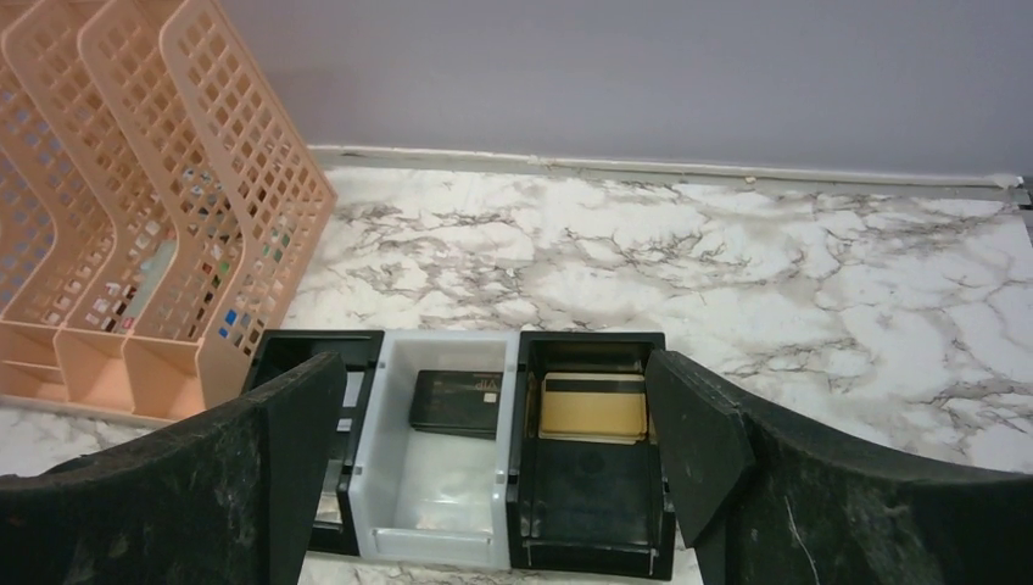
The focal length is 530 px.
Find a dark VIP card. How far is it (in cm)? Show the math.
Position in the image: (453, 408)
Endpoints: (452, 433), (457, 372)
Size in the image = sqrt((457 - 452)**2 + (433 - 372)**2) = 61 px
Real size ~ 5.8 cm
Distance = focal length * real size / size in the image = 530 * 5.8 / 61 = 50.4 cm
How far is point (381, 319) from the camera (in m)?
0.570
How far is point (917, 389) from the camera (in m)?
0.455
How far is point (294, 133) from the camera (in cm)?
58.4
